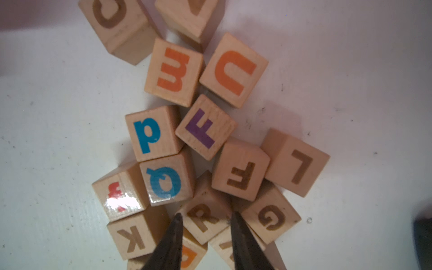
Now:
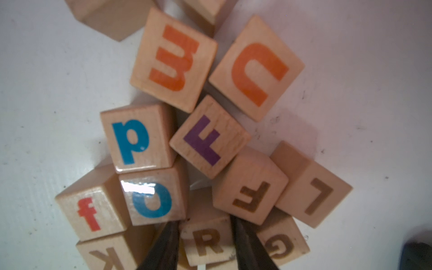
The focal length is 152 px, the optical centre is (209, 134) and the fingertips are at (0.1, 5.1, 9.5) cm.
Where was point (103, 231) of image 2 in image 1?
[127, 211]
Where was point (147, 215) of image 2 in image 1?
[162, 195]
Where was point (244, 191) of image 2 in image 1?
[235, 171]
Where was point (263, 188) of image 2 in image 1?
[250, 167]
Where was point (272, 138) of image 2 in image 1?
[262, 126]
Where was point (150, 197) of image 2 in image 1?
[163, 179]
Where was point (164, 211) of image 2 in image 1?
[175, 191]
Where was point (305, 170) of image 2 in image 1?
[285, 144]
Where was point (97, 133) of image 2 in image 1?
[120, 136]
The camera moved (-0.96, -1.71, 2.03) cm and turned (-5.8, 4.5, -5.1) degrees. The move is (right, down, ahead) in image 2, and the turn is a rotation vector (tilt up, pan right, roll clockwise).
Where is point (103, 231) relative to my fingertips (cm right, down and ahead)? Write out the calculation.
Same point in image 1: (127, 211)
Lens distortion: small
With the camera's turn undone = (127, 211) rotated by (5.8, -4.5, 5.1) degrees = (109, 188)
Disparity in y = 188 - 231 = -43 px
Pixels from centre = 188 - 134 = 54 px
Depth = (focal length * move down - pixels from centre * move ahead) / disparity = (152 * (-1.71) - 54 * 2.03) / (-43) = (-259.92 - 109.62) / (-43) = -369.54 / (-43) = 8.6 cm
Right of the camera ~ -6.0 cm
Down from the camera ~ 5.1 cm
From the fingertips = (right, down, depth) - fingertips = (-6.0, 5.1, 8.6) - (0.1, 5.1, 9.5) = (-6.1, 0.0, -0.9) cm
Between the fingers? no
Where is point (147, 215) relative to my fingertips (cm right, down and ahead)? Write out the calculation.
Same point in image 1: (162, 195)
Lens distortion: small
With the camera's turn undone = (162, 195) rotated by (5.8, -4.5, 5.1) degrees = (146, 174)
Disparity in y = 174 - 215 = -41 px
Pixels from centre = 174 - 134 = 40 px
Depth = (focal length * move down - pixels from centre * move ahead) / disparity = (152 * (-1.71) - 40 * 2.03) / (-41) = (-259.92 - 81.2) / (-41) = -341.12 / (-41) = 8.3 cm
Right of the camera ~ -3.4 cm
Down from the camera ~ 4.1 cm
From the fingertips = (right, down, depth) - fingertips = (-3.4, 4.1, 8.3) - (0.1, 5.1, 9.5) = (-3.5, -1.0, -1.2) cm
Between the fingers? maybe
